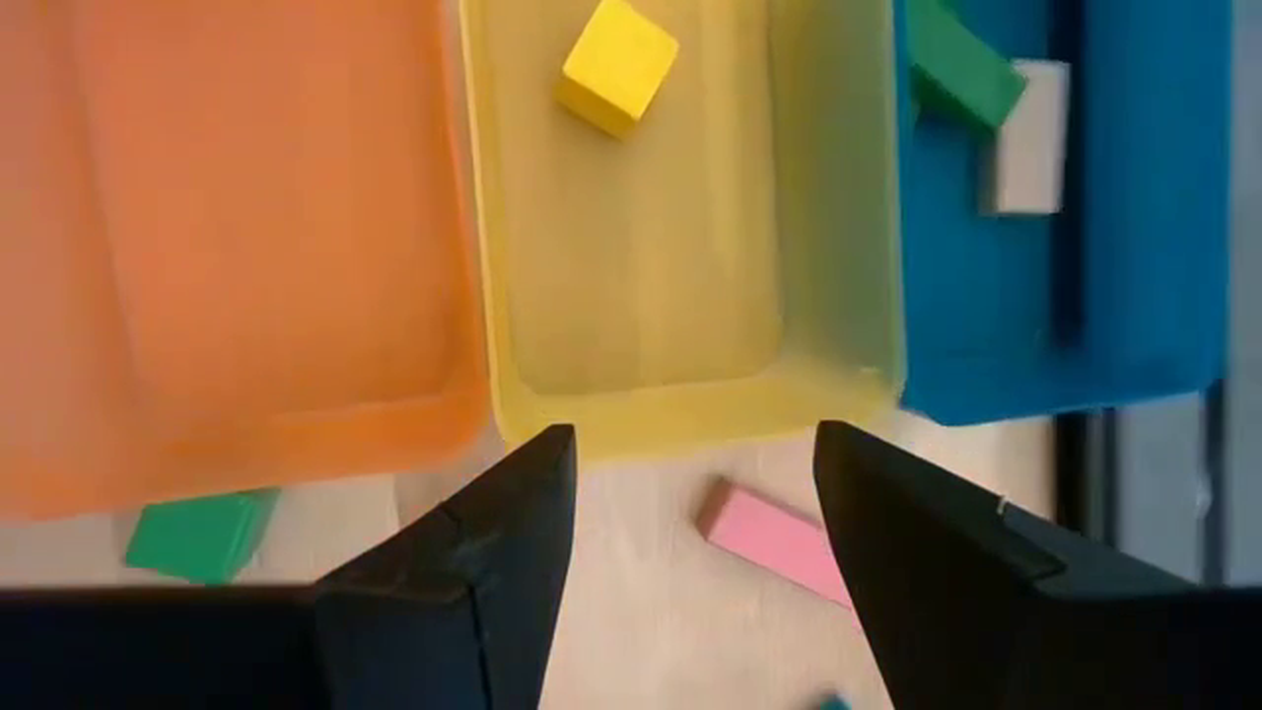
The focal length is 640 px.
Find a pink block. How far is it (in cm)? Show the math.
Position in the image: (773, 535)
Edges: (771, 571), (798, 514)
Size in pixels = sqrt((798 - 771)^2 + (571 - 514)^2) = 63 px
True size ≈ 2.5 cm
Distance from the camera = focal length * true size / size in pixels = 640 * 2.5 / 63 = 25.4 cm
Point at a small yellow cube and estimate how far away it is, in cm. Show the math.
Position in the image: (624, 52)
Edges: (576, 43), (656, 90)
Size in pixels = sqrt((656 - 576)^2 + (90 - 43)^2) = 93 px
True size ≈ 3.0 cm
Distance from the camera = focal length * true size / size in pixels = 640 * 3.0 / 93 = 20.6 cm
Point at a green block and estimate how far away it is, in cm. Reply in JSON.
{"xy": [200, 533], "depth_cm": 19.7}
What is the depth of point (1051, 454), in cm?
29.7
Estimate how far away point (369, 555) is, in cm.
6.5
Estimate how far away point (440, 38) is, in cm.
22.5
